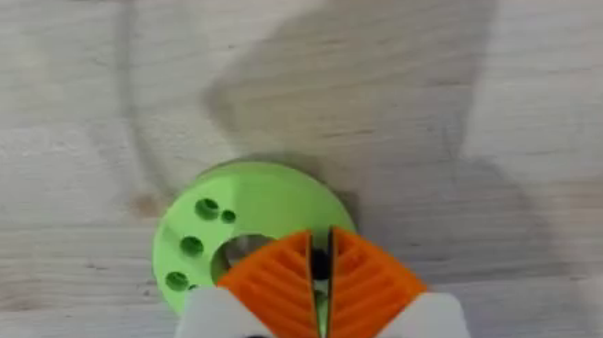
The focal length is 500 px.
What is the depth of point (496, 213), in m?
0.218
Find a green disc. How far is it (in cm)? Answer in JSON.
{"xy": [248, 199], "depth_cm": 19.9}
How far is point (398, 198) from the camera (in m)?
0.217
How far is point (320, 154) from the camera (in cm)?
21.1
